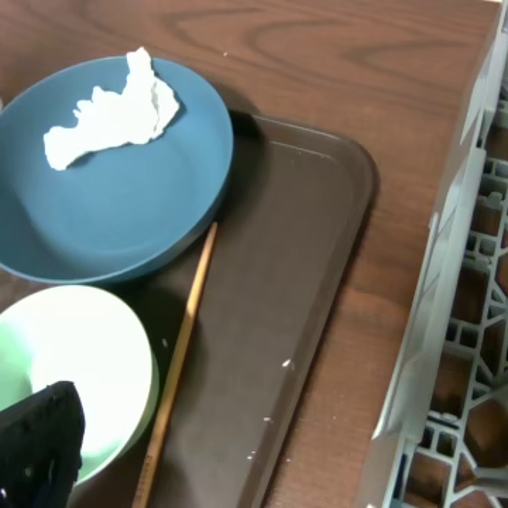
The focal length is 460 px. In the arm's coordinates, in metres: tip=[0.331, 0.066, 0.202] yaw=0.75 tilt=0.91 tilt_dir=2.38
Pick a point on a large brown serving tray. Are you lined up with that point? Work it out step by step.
Large brown serving tray: pixel (299, 189)
Spot straight below the gripper: (326, 465)
Offset right in the image ≈ -0.016 m
Offset up in the image ≈ 0.200 m
Image right, in the arm's axes = (cos(yaw), sin(yaw)) = (cos(0.75), sin(0.75)) = (0.732, 0.682)
Image up, in the arm's axes = (-sin(yaw), cos(yaw)) = (-0.682, 0.732)
Move = offset right × image right + offset up × image up = -0.016 × (0.732, 0.682) + 0.200 × (-0.682, 0.732) = (-0.148, 0.135) m
Goal = tip + move = (0.331, 0.066) + (-0.148, 0.135) = (0.183, 0.201) m
Distance to move = √((-0.148)² + 0.135²) = 0.200 m
Lined up (within 0.02 m)? 0.200 ≥ 0.02, so no
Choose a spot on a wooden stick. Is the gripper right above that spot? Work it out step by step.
Wooden stick: pixel (153, 456)
Spot straight below the gripper: (326, 465)
Offset right in the image ≈ -0.108 m
Offset up in the image ≈ 0.004 m
Image right, in the arm's axes = (cos(yaw), sin(yaw)) = (cos(0.75), sin(0.75)) = (0.732, 0.682)
Image up, in the arm's axes = (-sin(yaw), cos(yaw)) = (-0.682, 0.732)
Move = offset right × image right + offset up × image up = -0.108 × (0.732, 0.682) + 0.004 × (-0.682, 0.732) = (-0.082, -0.071) m
Goal = tip + move = (0.331, 0.066) + (-0.082, -0.071) = (0.249, -0.005) m
Distance to move = √((-0.082)² + (-0.071)²) = 0.108 m
Lined up (within 0.02 m)? 0.108 ≥ 0.02, so no
